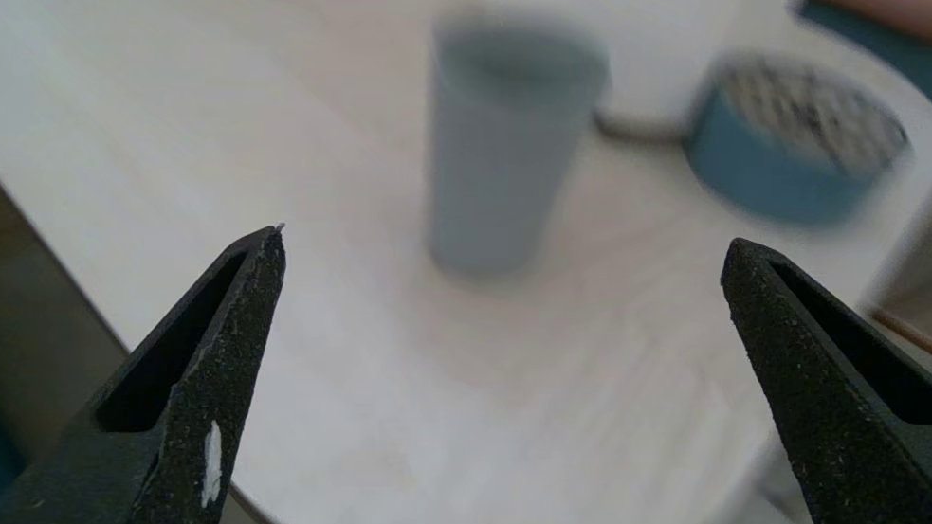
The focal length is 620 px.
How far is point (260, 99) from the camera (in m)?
0.415
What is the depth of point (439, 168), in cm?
28.6
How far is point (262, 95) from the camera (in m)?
0.419
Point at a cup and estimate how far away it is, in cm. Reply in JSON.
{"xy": [504, 152], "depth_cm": 25.5}
